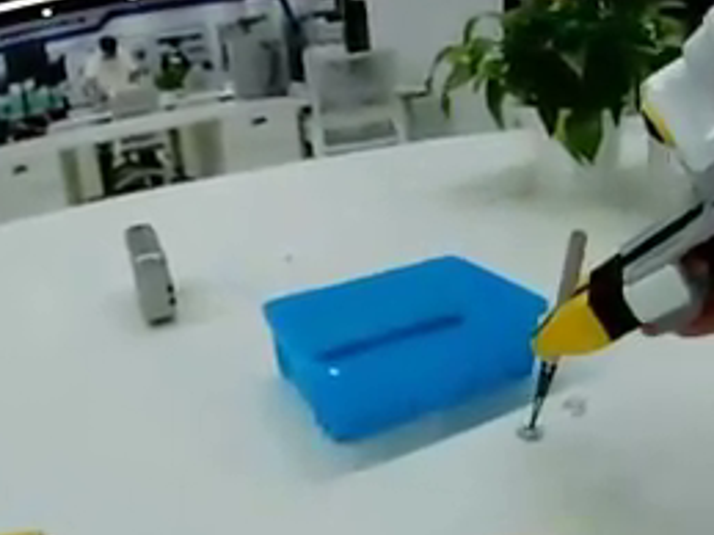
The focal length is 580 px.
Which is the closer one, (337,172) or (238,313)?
(238,313)

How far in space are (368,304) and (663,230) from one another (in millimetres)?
234

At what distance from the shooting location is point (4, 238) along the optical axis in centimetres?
87.4

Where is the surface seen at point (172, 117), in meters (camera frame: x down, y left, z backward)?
(-0.799, 0.961, -2.896)

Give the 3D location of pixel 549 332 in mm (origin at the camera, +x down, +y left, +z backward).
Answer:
(34, -103, -297)

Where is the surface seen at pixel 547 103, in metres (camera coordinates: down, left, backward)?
(-0.220, -0.264, -0.745)

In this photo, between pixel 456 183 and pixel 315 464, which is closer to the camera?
pixel 315 464

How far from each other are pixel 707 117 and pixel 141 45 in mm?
5543

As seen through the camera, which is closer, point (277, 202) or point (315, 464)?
point (315, 464)

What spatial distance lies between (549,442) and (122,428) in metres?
0.28

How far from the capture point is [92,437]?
352 millimetres

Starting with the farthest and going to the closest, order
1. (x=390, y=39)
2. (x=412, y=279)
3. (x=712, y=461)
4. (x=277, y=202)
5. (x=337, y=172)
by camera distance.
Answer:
(x=390, y=39)
(x=337, y=172)
(x=277, y=202)
(x=412, y=279)
(x=712, y=461)

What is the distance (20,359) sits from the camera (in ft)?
1.50

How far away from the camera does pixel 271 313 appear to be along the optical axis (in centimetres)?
40.1

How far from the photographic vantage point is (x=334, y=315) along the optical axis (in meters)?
0.44

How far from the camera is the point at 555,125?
749 millimetres

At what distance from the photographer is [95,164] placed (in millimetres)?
4582

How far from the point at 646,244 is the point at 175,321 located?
40.3cm

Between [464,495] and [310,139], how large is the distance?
9.226 feet

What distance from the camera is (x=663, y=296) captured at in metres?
0.25

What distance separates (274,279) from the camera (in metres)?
0.60

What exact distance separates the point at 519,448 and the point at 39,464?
30.1 centimetres

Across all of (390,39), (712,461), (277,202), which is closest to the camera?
(712,461)
